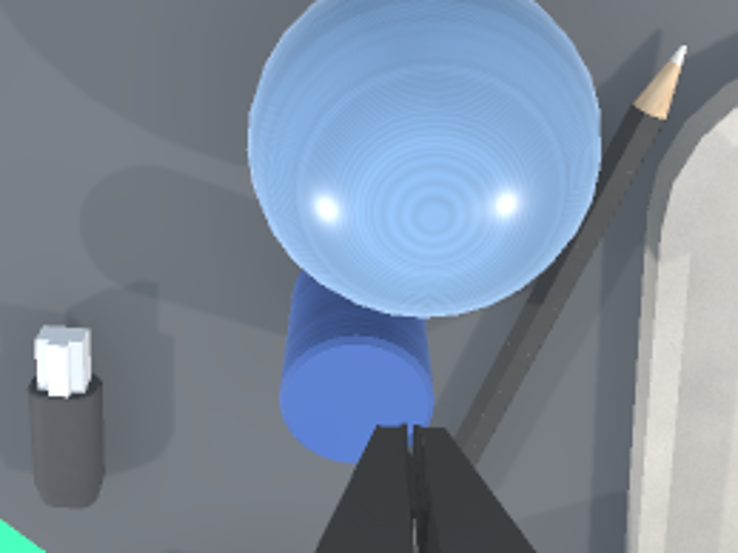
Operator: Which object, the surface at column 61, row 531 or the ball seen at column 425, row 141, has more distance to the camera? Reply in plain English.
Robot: The surface at column 61, row 531 is more distant.
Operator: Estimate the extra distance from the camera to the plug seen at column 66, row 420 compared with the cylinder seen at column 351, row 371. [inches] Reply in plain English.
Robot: Close to 1.7 in.
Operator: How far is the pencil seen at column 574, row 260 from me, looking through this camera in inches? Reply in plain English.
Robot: About 8.7 in.
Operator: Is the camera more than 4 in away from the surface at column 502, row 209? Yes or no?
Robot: Yes.
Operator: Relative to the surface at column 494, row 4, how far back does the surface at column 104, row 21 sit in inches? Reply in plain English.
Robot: Roughly 1.8 in.
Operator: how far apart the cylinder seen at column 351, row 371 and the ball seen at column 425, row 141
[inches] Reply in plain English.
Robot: They're about 2.5 in apart.
